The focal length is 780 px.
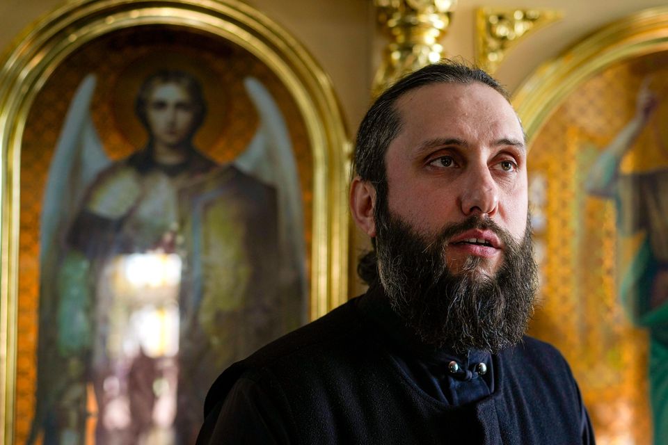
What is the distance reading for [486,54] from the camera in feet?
9.89

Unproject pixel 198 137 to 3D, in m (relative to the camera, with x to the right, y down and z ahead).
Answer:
(-0.51, -0.32, 2.92)

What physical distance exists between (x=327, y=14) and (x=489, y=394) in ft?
6.08

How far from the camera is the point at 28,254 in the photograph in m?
2.76

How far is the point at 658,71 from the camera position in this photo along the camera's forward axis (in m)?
3.14

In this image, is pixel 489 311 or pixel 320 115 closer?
pixel 489 311

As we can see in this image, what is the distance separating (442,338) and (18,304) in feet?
5.68

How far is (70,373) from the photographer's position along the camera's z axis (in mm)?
2768

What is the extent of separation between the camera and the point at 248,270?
2918mm

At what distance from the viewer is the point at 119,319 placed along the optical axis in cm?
282

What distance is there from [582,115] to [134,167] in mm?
1748

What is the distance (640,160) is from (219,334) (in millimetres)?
1786

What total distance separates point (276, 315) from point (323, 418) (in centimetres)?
145

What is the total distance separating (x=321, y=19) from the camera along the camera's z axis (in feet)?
10.0

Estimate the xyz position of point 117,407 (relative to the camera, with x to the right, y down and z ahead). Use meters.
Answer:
(-0.77, 0.66, 2.79)

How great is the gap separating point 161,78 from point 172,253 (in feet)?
2.15

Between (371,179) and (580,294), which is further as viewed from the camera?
(580,294)

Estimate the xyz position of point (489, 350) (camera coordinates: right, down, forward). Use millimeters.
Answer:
(334, 274, 1678)

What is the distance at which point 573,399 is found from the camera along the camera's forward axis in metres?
1.88

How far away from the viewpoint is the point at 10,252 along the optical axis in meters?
2.72
